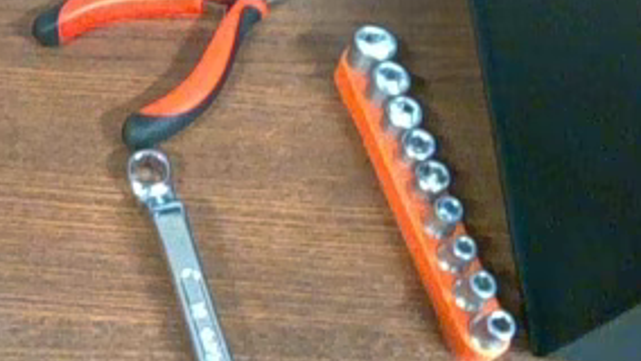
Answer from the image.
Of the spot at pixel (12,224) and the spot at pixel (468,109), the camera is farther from the spot at pixel (468,109).
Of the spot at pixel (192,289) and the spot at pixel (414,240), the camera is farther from the spot at pixel (414,240).
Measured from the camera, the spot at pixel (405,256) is 0.258 m away.
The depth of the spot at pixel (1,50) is 0.255 m.
